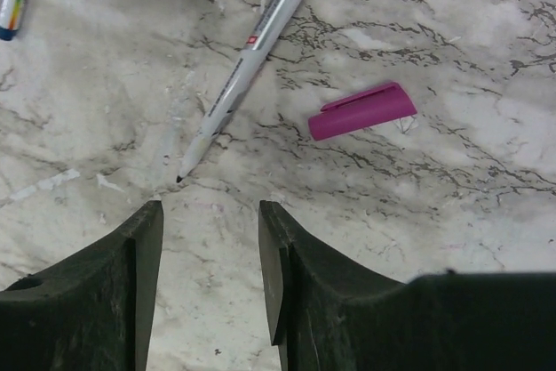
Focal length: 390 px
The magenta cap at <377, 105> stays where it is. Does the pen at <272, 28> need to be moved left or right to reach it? right
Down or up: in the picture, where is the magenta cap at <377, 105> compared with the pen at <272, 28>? down
